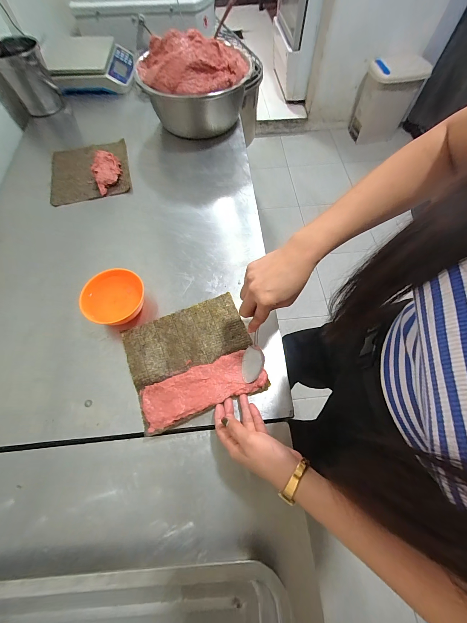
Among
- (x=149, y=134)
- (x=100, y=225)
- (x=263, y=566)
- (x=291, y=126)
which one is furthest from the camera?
(x=291, y=126)

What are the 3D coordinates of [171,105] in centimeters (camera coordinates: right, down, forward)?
(-14.9, -49.2, 61.5)

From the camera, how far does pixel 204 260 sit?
1.706ft

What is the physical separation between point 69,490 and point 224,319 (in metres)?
0.333

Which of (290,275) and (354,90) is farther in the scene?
(354,90)

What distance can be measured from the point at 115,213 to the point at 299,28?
1.871m

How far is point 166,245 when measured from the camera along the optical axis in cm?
53.9

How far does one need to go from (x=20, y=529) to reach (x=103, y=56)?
130.2 centimetres

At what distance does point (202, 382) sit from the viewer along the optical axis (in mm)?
401

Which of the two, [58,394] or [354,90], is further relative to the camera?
[354,90]

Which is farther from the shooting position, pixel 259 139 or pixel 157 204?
pixel 259 139

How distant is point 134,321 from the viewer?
17.89 inches

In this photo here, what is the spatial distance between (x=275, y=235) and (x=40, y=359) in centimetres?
159.1

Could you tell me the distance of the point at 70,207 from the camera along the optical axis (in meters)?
0.582

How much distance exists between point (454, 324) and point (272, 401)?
0.289 meters

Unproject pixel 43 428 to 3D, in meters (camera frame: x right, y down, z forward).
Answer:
(-0.282, 0.175, 0.383)

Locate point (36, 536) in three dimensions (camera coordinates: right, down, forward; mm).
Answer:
(-263, 300, 343)

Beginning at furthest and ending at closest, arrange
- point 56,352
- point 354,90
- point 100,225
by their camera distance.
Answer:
1. point 354,90
2. point 100,225
3. point 56,352

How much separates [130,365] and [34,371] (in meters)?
0.163

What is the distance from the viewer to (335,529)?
0.250 metres

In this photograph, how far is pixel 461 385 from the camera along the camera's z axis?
0.141m

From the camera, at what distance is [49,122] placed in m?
0.749

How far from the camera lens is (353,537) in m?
0.241
